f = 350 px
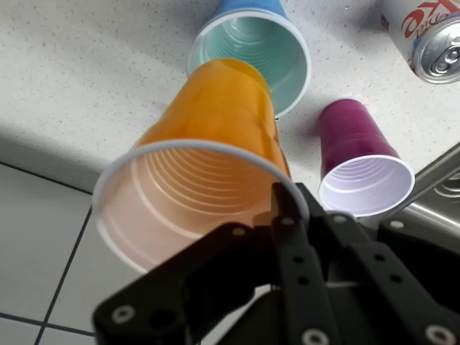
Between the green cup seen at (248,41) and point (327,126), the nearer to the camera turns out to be the green cup seen at (248,41).
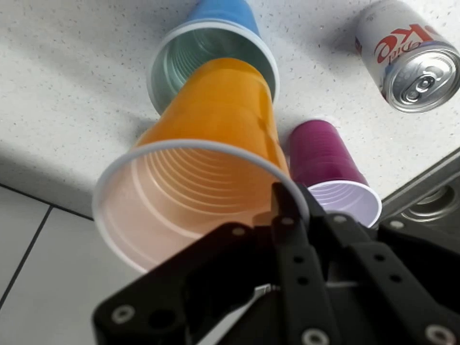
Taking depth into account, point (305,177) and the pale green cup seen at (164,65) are 16.6 cm apart.
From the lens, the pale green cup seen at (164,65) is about 24.7 cm away.
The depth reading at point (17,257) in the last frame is 44.8 cm.
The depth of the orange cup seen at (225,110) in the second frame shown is 14.5 cm.
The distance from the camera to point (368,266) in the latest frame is 9.4 cm.
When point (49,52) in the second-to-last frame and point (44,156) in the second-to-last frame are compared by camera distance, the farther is point (44,156) in the second-to-last frame.
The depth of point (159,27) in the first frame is 36.4 cm.
